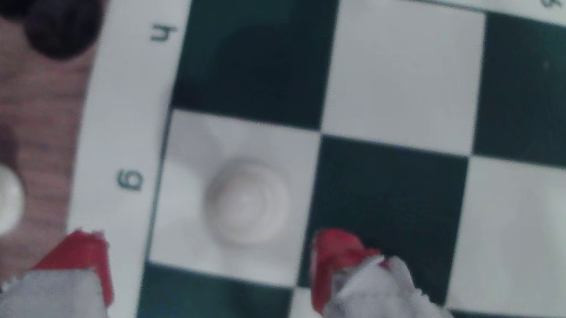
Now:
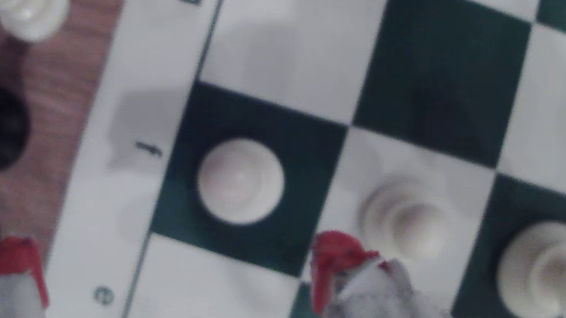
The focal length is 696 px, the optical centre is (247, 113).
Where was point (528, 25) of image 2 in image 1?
[464, 160]
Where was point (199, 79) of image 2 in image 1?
[150, 260]
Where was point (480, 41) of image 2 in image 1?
[416, 185]
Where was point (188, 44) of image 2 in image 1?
[135, 228]
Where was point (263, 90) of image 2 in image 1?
[209, 264]
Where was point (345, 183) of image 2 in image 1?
out of view
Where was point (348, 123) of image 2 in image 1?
[294, 284]
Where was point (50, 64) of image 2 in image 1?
[14, 255]
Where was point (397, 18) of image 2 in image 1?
[330, 178]
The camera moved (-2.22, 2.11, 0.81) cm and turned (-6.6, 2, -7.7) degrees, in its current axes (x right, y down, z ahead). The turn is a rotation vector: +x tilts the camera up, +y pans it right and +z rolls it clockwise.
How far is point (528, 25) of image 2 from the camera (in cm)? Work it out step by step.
In image 1: (464, 160)
Lens distortion: too large to triangulate
Depth ~ 15.7 cm
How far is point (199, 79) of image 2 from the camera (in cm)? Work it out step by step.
In image 1: (150, 260)
Lens distortion: small
Corrected for the turn = (150, 260) rotated by (6.6, -2, 7.7) degrees = (114, 163)
Disparity in x = 114 - 199 = -85 px
Pixels from centre = 114 - 247 = -133 px
Depth = (focal length * move right - pixels from centre * move ahead) / disparity = (696 * (-2.22) - (-133) * 0.81) / (-85) = (-1545.12 - (-107.73)) / (-85) = -1437.39 / (-85) = 16.9 cm
